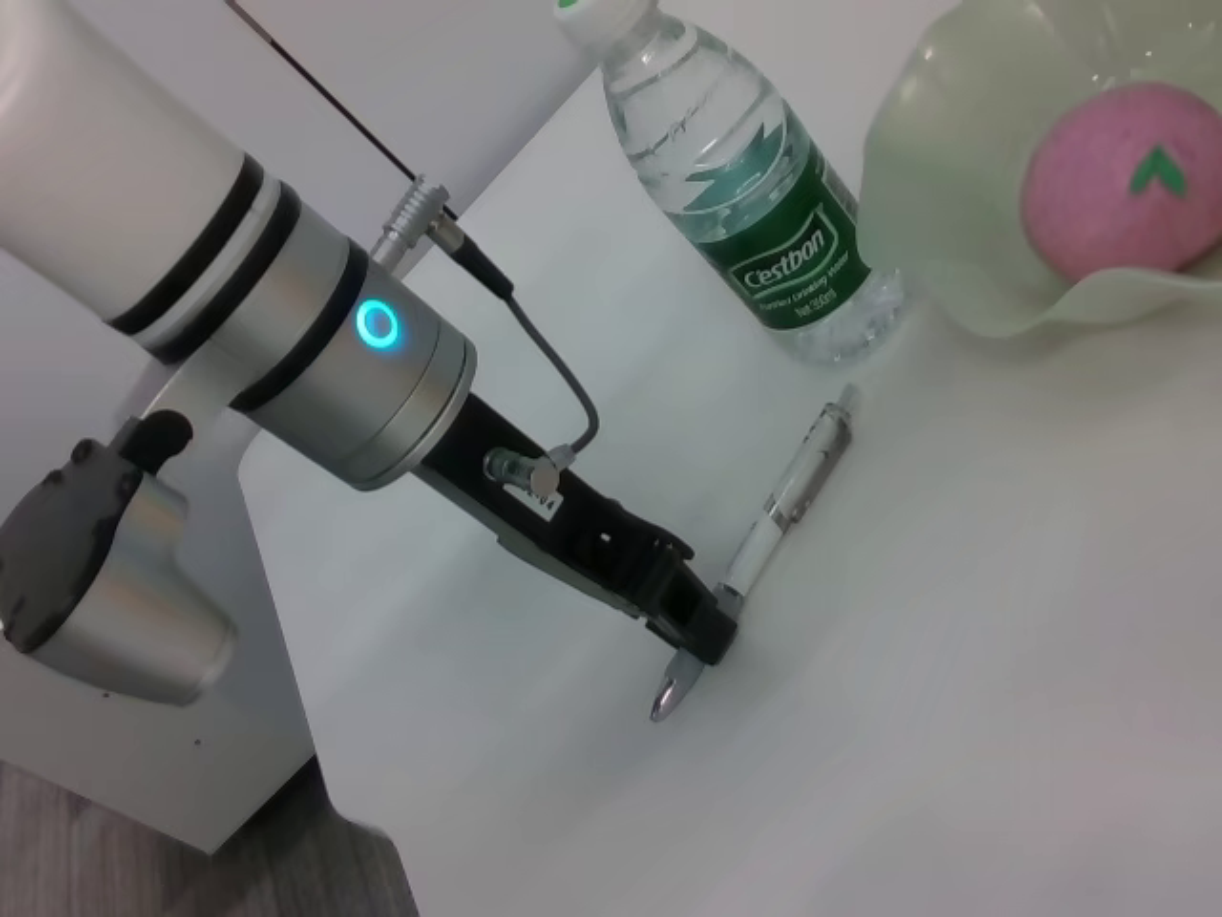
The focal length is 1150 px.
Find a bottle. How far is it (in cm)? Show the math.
Position in the image: (718, 151)
Edge pixels: (664, 211), (793, 115)
Apparent size = √((793 − 664)² + (211 − 115)²) = 161 px
Actual size ≈ 5.7 cm
Distance from the camera = focal length × actual size / apparent size = 1150 × 5.7 / 161 = 40.7 cm
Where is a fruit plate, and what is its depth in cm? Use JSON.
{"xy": [999, 67], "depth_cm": 45.7}
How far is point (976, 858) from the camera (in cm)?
31.9
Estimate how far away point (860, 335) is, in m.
0.459
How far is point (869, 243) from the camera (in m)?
0.416
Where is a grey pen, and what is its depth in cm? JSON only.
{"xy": [829, 438], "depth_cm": 44.6}
